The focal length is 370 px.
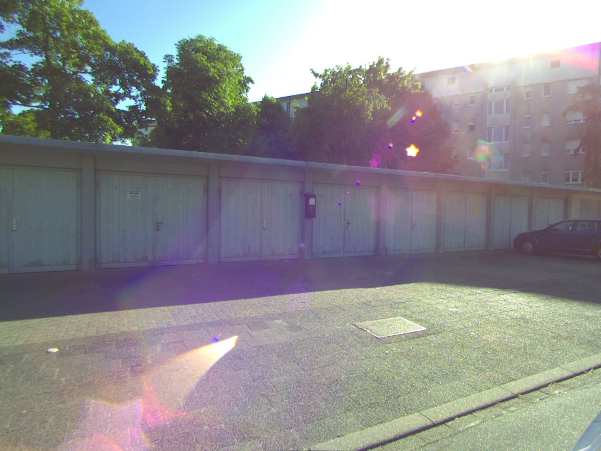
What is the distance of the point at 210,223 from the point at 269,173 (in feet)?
7.09

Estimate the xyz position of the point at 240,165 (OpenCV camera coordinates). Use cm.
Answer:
(-162, -157, 1031)

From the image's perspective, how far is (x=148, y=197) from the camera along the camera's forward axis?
9.48 meters

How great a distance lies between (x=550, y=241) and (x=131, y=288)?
13902mm

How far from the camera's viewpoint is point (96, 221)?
9009mm

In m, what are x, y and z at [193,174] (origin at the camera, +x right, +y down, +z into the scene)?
(-2.78, -1.29, 9.86)

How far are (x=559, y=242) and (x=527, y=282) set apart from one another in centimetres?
713

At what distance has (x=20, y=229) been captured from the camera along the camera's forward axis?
8.40 metres

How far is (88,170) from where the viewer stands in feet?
28.6

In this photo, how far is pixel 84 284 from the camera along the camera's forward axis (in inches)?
288

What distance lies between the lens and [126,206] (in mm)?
9254

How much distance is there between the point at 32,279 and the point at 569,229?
15.8 metres

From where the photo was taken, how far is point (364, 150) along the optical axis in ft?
69.4

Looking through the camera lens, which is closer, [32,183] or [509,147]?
[32,183]

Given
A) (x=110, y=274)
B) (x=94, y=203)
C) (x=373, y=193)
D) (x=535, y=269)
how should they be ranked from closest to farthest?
(x=110, y=274) → (x=94, y=203) → (x=535, y=269) → (x=373, y=193)

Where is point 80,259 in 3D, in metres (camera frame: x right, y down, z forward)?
(-5.08, 0.75, 8.88)

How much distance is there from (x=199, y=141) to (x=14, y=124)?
728 cm

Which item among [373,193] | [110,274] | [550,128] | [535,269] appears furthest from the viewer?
[550,128]

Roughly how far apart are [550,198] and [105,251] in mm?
18088

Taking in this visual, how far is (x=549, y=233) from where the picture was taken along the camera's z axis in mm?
13455

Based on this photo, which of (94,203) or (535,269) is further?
(535,269)

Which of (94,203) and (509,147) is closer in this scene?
(94,203)

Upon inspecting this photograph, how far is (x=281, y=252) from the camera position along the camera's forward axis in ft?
36.3
